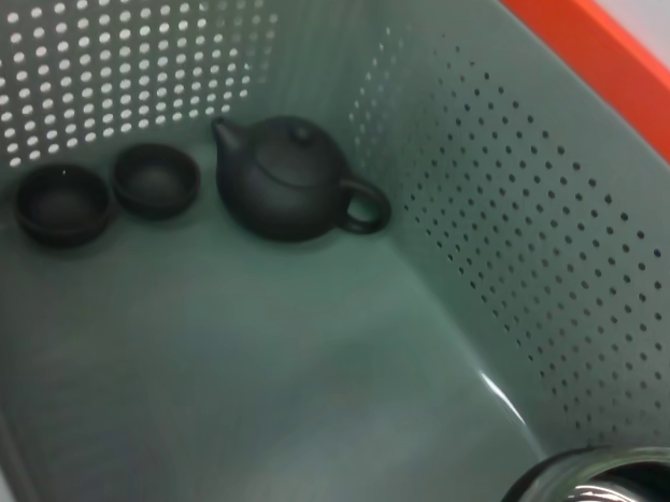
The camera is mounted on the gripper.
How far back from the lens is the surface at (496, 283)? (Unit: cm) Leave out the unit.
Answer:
35.5
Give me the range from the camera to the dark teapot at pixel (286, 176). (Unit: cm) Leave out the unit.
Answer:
36.2
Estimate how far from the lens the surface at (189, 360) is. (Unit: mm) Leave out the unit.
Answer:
337
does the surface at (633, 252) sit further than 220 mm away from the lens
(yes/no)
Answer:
Yes
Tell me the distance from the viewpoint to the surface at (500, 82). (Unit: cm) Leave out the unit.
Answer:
30.5
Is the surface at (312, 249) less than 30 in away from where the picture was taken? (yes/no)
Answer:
Yes
